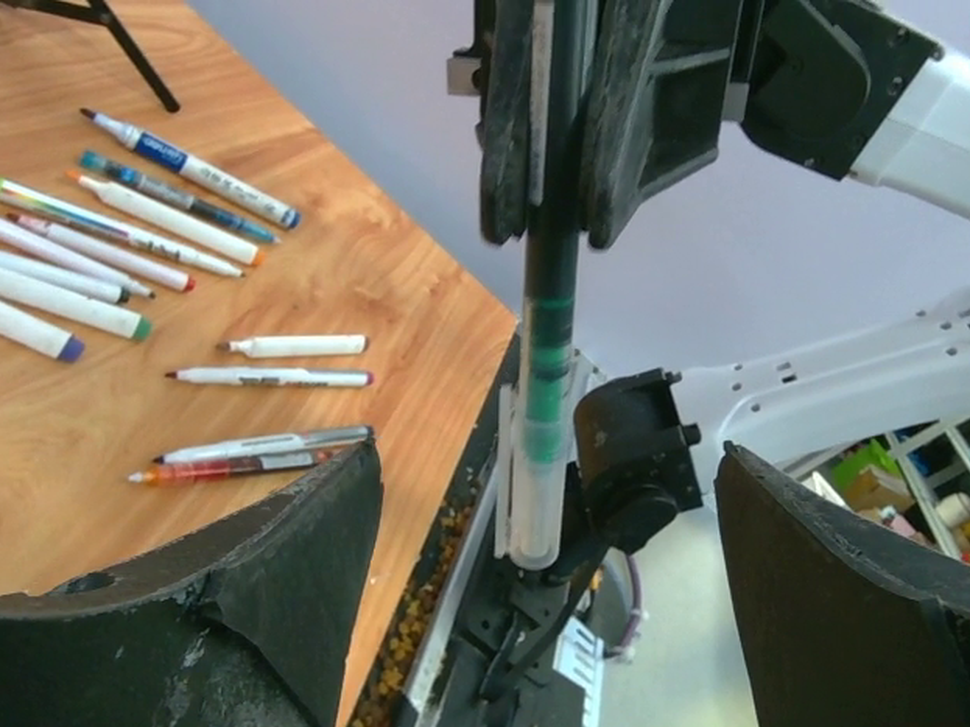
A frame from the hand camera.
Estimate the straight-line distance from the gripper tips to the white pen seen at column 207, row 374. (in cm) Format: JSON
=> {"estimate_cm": 27.5}
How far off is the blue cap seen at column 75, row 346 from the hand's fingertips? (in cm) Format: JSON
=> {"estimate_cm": 27.1}
